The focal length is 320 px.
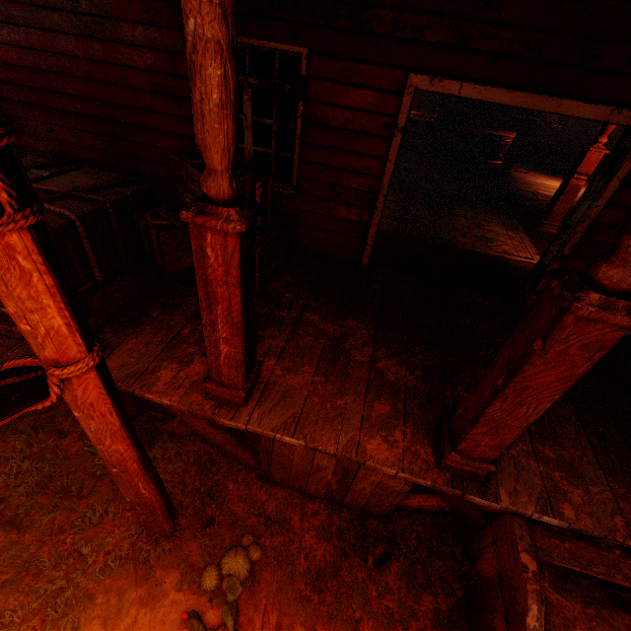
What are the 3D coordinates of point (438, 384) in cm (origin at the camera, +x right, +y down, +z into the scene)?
(123, 69, 316)

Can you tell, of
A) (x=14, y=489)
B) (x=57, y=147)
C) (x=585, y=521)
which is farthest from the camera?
(x=57, y=147)

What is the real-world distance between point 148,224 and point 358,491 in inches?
144

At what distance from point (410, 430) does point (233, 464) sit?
1802 millimetres

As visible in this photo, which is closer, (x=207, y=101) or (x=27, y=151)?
(x=207, y=101)

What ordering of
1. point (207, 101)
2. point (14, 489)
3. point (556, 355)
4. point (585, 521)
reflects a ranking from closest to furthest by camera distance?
1. point (207, 101)
2. point (556, 355)
3. point (585, 521)
4. point (14, 489)

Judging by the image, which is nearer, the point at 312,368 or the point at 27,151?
the point at 312,368

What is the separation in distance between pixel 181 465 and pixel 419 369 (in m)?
2.59

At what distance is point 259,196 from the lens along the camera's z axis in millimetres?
3551

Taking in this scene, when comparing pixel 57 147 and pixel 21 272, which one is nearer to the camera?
pixel 21 272

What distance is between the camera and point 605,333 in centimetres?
152

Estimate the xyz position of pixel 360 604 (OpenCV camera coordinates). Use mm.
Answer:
(362, 2336, 2547)

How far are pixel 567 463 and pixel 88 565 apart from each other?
4005 mm

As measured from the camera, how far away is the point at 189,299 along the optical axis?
3.63 metres

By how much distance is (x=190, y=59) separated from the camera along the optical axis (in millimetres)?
1299

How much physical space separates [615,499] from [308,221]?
424cm

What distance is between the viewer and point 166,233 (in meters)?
3.56

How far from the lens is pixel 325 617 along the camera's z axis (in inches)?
97.1

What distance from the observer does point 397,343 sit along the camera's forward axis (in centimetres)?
352

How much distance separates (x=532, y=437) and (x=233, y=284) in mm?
2892

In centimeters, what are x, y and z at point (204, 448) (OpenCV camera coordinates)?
(-113, 135, 322)

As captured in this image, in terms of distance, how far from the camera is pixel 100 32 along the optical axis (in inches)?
146

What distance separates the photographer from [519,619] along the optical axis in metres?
2.03
